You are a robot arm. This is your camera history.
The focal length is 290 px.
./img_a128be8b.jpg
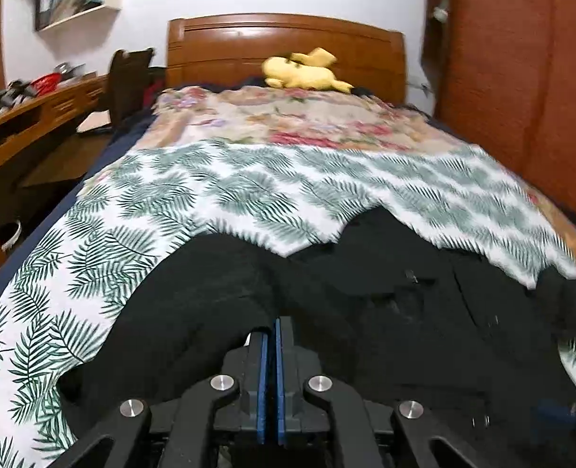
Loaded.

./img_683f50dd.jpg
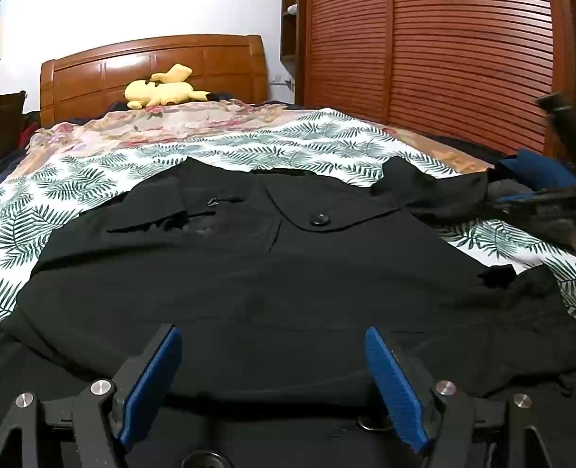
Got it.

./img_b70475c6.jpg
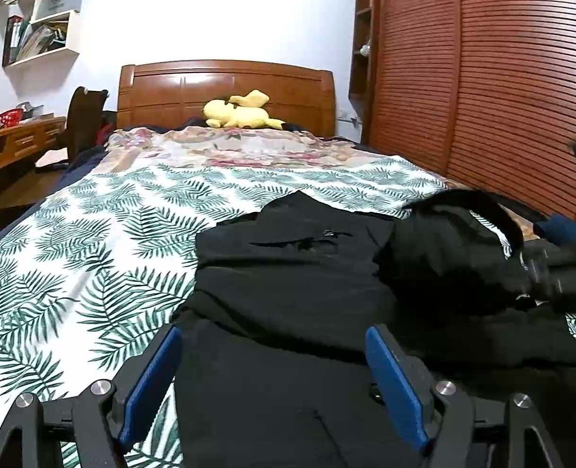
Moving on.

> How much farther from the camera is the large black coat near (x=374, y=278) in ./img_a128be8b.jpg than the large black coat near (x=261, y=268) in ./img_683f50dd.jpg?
5.0 in
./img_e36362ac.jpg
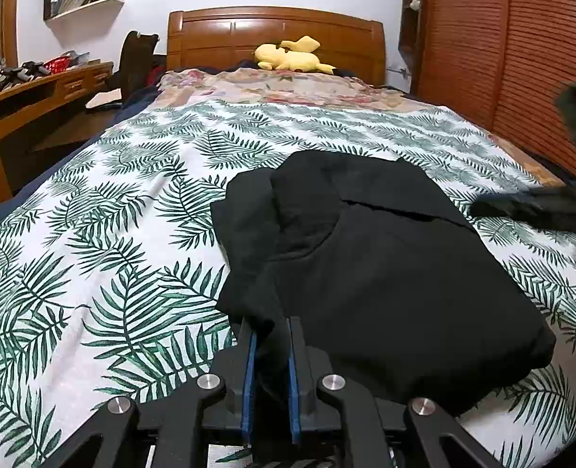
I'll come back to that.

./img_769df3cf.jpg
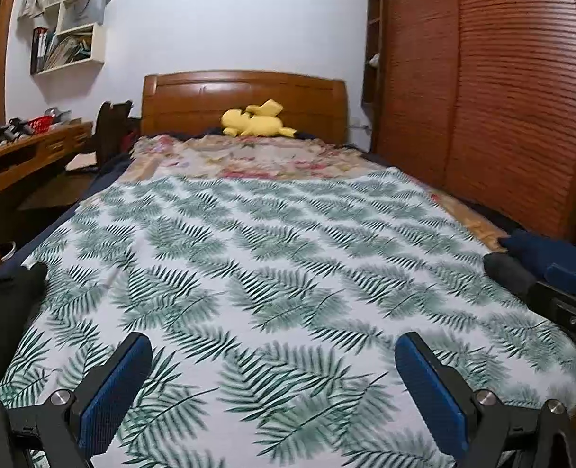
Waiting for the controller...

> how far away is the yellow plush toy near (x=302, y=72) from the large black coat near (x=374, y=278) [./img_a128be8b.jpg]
49.4 in
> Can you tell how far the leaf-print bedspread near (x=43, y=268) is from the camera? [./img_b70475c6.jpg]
11.4 in
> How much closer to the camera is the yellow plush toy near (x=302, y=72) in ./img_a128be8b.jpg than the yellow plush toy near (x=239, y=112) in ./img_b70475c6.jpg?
7.9 in
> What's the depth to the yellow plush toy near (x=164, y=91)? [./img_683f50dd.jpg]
49.5 in
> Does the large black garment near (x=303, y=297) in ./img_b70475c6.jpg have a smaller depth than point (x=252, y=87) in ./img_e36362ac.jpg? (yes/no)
yes
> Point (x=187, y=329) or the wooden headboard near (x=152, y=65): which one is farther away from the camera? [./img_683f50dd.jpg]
the wooden headboard near (x=152, y=65)
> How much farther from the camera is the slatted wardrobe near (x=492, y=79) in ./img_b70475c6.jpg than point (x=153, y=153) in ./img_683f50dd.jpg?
5.5 in
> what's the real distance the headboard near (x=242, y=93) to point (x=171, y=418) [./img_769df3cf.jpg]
71.9 in
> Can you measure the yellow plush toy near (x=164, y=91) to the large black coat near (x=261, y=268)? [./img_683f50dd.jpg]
55.3 in
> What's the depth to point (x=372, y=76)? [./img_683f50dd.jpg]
40.1 in
